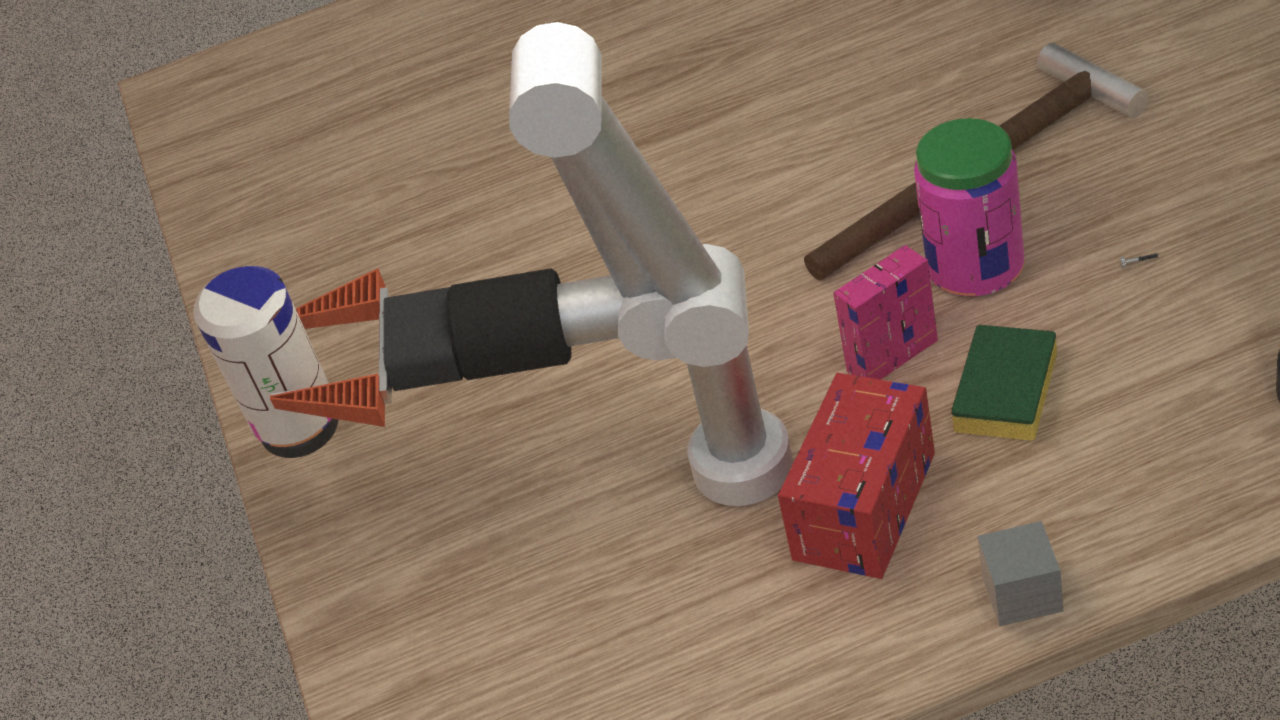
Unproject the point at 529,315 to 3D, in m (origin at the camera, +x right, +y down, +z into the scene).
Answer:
(-0.078, -0.031, 1.412)

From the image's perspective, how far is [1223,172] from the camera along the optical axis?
168.4 centimetres

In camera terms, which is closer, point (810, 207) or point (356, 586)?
point (356, 586)

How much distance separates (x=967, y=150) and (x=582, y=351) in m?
0.36

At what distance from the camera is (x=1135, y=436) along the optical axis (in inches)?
58.97

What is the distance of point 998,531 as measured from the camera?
1400 millimetres

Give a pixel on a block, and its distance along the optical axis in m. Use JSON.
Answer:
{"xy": [1020, 573], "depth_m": 1.371}

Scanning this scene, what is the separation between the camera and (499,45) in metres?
2.02

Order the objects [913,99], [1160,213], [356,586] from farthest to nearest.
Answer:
[913,99] → [1160,213] → [356,586]

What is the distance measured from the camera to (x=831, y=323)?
1647 millimetres

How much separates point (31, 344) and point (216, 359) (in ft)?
6.04

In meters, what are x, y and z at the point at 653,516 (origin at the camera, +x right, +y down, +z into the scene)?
(0.010, 0.120, 1.534)

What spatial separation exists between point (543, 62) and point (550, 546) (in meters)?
0.43

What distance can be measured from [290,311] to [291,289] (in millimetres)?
410

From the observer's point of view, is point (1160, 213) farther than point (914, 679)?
Yes

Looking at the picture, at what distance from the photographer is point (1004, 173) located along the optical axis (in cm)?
156.2

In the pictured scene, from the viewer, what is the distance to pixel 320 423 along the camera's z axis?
1.48 meters

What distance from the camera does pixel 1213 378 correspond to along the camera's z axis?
1524 millimetres
